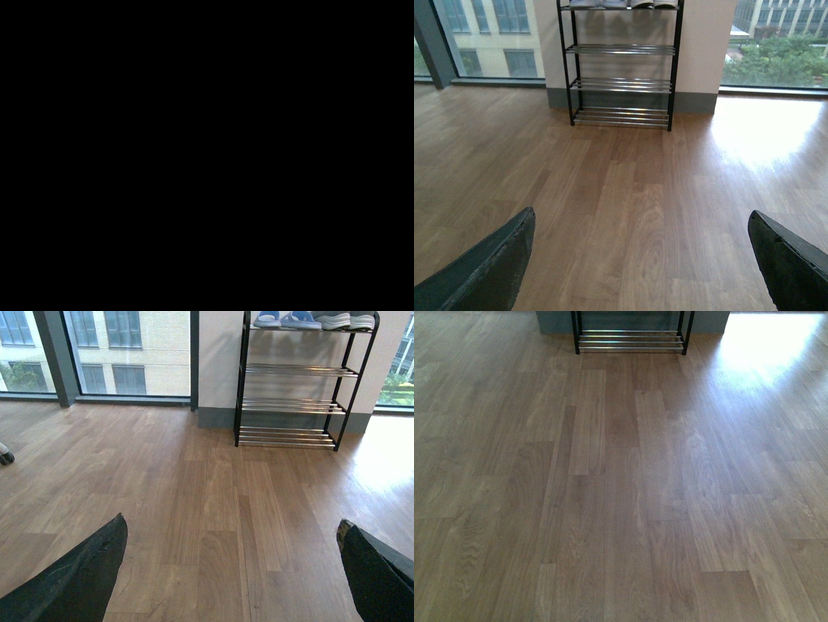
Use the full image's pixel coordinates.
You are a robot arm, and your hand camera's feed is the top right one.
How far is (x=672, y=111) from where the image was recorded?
134.6cm

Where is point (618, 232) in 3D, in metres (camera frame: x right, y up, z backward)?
(-0.007, -0.218, -0.756)

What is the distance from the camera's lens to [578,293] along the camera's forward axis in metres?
0.604

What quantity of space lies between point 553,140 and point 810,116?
143.6cm

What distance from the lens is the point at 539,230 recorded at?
0.760 m

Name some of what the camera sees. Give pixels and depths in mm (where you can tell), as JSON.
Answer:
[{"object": "floor", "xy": [763, 126], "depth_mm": 1361}, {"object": "grey shoes", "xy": [655, 3]}]

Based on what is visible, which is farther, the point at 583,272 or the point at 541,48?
the point at 541,48

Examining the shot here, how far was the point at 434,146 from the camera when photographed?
3.860 ft

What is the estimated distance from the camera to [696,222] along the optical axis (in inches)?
31.01

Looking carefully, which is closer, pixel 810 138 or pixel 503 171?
pixel 503 171

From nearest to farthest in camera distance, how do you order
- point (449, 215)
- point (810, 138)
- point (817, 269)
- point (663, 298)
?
1. point (817, 269)
2. point (663, 298)
3. point (449, 215)
4. point (810, 138)

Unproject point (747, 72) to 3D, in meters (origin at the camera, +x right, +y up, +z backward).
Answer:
(0.809, 0.551, -1.631)

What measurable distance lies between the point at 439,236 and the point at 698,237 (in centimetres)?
75.1

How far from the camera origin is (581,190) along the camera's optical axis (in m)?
0.917

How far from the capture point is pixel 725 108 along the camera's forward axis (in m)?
1.585

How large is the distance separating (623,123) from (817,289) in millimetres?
1318

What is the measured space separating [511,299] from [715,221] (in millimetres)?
791

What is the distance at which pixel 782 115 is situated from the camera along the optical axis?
1.484 meters
